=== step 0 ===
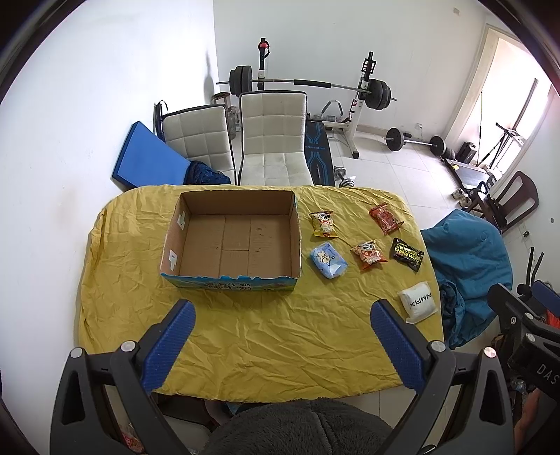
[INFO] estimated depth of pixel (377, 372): 17.3 inches.
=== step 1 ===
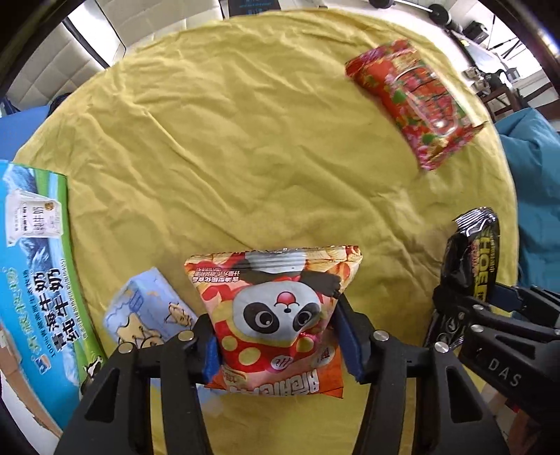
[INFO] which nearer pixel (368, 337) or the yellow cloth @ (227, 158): Pixel (368, 337).
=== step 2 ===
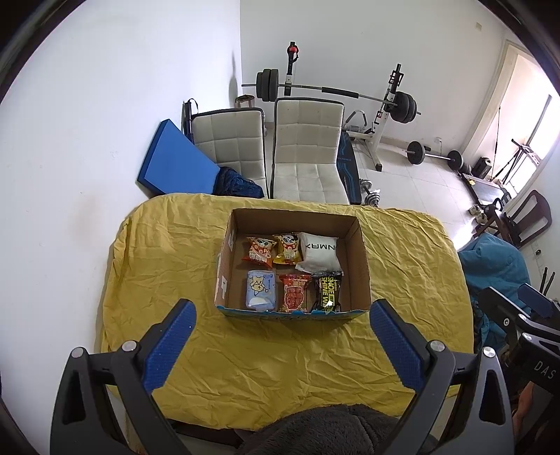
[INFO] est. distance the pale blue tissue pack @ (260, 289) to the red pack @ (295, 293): 3.3 inches.
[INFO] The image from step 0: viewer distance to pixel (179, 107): 43.1 inches.
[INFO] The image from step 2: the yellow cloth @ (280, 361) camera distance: 17.3 inches.
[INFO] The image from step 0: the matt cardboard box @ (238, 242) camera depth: 23.8 inches.
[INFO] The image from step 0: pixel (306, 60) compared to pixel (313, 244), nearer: Pixel (313, 244).
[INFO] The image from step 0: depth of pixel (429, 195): 71.1 inches.
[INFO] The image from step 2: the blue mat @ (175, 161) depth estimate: 28.9 inches.
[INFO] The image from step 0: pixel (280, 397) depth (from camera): 16.2 inches.
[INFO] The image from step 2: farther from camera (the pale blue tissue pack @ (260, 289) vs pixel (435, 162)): Pixel (435, 162).
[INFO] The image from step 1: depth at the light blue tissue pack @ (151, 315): 4.7 inches.
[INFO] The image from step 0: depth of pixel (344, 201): 27.9 inches.
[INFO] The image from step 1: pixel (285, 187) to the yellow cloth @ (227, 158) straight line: 1.8 inches.
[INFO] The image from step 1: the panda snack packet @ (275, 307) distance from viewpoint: 3.3 inches.
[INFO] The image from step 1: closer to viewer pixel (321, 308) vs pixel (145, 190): Pixel (321, 308).
